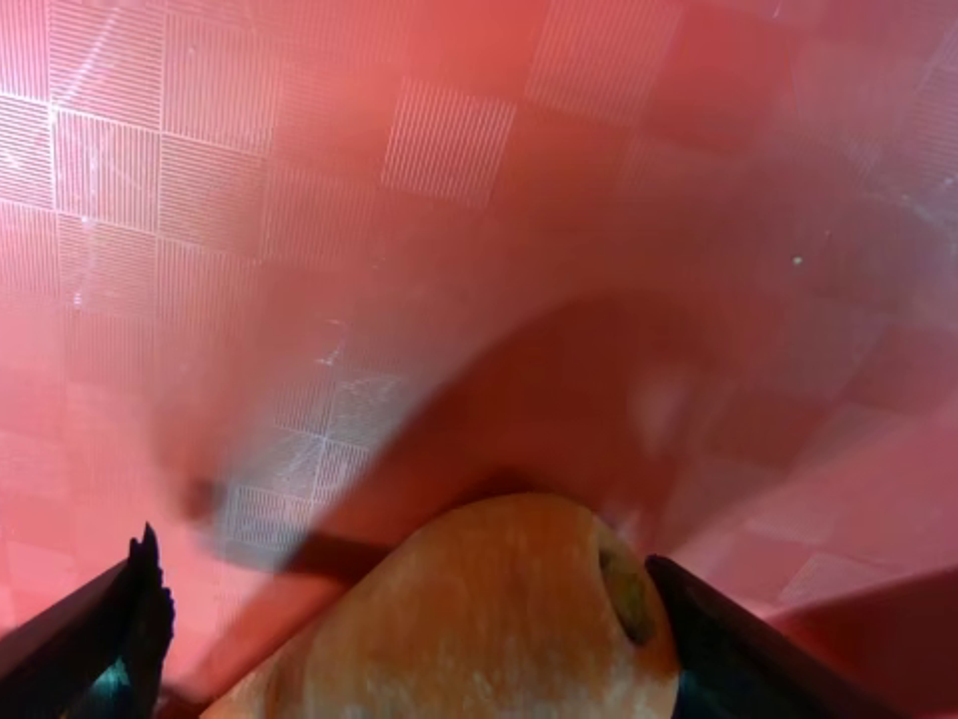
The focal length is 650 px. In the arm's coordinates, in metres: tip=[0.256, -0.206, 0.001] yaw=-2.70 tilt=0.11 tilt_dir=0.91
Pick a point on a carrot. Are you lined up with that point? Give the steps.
Carrot: at (460, 620)
Where the gripper would land: (402, 545)
Error right in the image ≈ 0.009 m
Error up in the image ≈ 0.015 m (measured parallel to the ground, though from here the point appears below the landing spot)
Image right, in the arm's axes = (cos(yaw), sin(yaw)) = (cos(-2.70), sin(-2.70)) = (-0.904, -0.427)
Image up, in the arm's axes = (-sin(yaw), cos(yaw)) = (0.427, -0.904)
Move = error right × image right + error up × image up = 0.009 × (-0.904, -0.427) + 0.015 × (0.427, -0.904) = (-0.002, -0.017) m
New position = tip + move = (0.256, -0.206) + (-0.002, -0.017) = (0.254, -0.223) m
Length of the move = √((-0.002)² + (-0.017)²) = 0.017 m
Lined up (within 0.02 m)? 0.017 < 0.02, so yes
